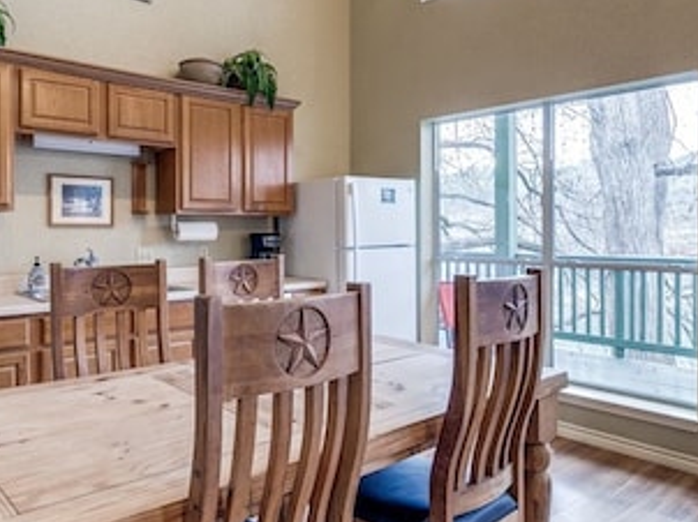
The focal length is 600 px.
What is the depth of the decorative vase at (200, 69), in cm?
385.7
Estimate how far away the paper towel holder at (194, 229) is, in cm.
397.9
